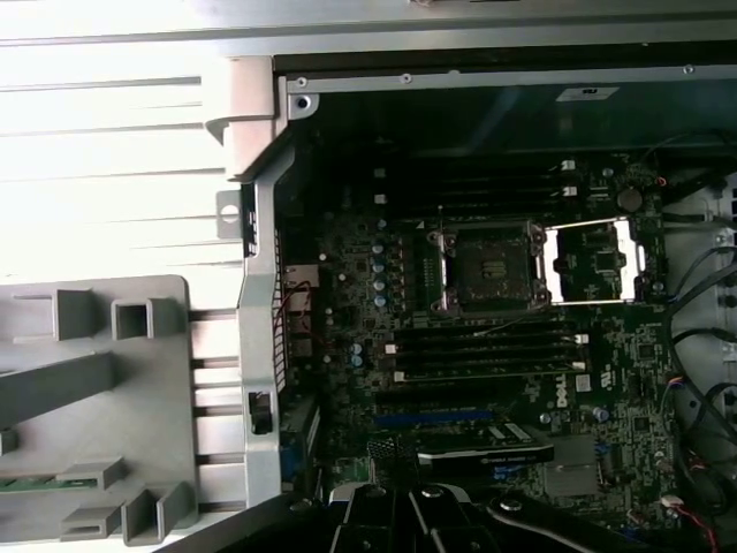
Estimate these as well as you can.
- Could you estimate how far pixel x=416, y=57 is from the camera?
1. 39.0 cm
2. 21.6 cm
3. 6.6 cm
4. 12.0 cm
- 2. 21.6 cm
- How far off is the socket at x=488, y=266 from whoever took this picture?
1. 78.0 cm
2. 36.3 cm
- 2. 36.3 cm
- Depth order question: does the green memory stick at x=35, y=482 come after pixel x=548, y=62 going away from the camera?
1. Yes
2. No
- 1. Yes
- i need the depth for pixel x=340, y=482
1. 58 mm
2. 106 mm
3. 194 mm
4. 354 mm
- 4. 354 mm
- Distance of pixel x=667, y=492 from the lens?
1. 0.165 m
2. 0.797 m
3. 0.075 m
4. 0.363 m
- 4. 0.363 m
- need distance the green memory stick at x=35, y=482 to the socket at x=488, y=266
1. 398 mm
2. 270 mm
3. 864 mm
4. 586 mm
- 1. 398 mm
